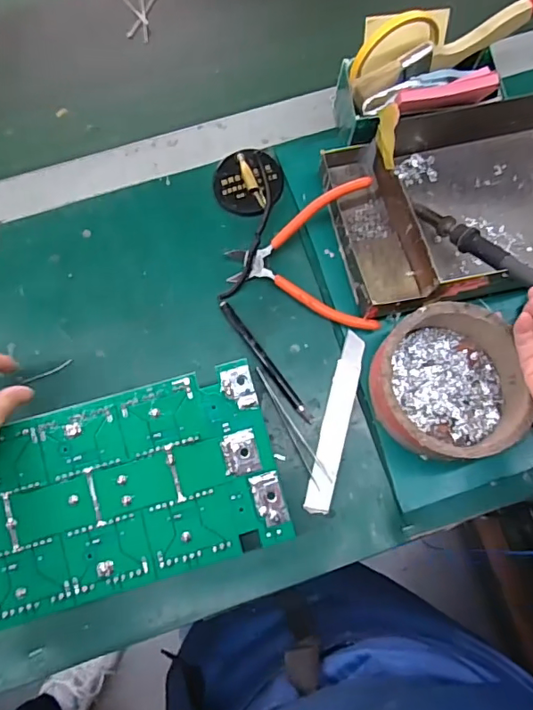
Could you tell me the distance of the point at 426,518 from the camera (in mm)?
431

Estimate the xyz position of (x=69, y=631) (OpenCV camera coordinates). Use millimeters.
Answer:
(-153, 215, 411)

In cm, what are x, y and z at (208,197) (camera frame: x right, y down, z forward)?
(-5.8, -15.8, 49.9)

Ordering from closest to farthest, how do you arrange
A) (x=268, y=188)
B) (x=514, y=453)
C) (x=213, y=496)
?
1. (x=213, y=496)
2. (x=514, y=453)
3. (x=268, y=188)

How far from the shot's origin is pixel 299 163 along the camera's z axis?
1.663 ft

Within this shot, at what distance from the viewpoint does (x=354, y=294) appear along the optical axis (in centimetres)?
46.7

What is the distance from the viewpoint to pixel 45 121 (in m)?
0.523

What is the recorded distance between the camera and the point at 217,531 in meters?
0.390

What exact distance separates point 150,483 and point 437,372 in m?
0.257

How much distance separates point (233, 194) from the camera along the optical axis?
49.3 cm

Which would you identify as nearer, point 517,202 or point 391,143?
point 391,143

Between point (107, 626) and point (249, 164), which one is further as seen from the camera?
point (249, 164)

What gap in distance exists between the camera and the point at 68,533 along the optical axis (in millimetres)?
383

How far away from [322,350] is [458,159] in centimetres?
23.7

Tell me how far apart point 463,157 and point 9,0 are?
536 mm

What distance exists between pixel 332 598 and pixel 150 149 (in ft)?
1.613

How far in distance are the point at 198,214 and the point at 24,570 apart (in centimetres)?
33.5

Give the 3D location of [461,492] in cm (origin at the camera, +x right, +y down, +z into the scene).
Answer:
(16.3, 11.4, 43.4)

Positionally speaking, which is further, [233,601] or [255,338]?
[255,338]

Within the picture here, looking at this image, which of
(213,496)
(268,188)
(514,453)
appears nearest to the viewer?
(213,496)

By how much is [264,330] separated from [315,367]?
5.8cm

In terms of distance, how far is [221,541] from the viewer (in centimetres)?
39.0

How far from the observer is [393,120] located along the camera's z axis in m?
0.419
